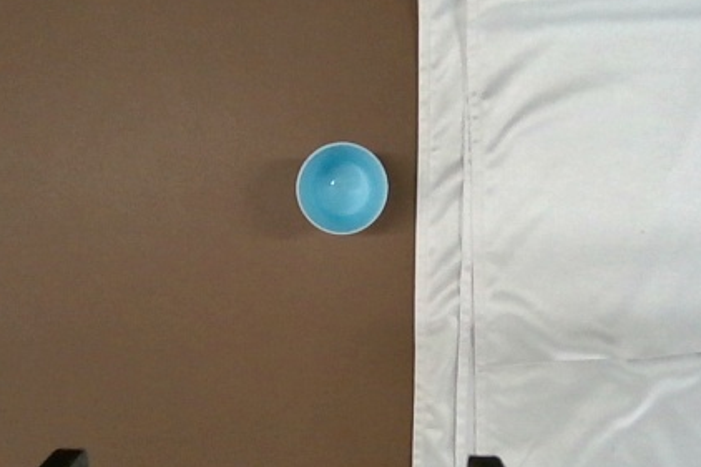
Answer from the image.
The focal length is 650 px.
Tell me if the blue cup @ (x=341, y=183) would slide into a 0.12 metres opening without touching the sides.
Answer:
yes
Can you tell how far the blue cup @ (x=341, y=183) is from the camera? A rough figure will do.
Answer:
0.62 metres
